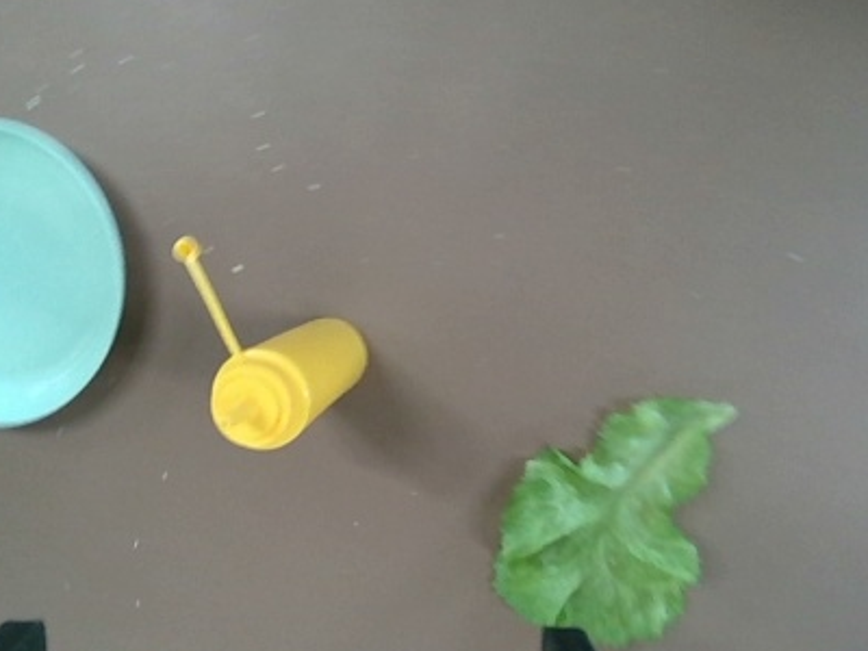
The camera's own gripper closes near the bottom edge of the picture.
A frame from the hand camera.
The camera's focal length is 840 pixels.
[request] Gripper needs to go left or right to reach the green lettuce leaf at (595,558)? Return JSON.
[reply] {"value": "right"}
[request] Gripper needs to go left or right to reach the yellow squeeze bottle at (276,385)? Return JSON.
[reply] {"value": "left"}
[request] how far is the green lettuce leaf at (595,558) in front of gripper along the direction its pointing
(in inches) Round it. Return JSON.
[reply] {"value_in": 12}
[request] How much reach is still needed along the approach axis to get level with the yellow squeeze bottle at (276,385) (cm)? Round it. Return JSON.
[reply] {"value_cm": 21}
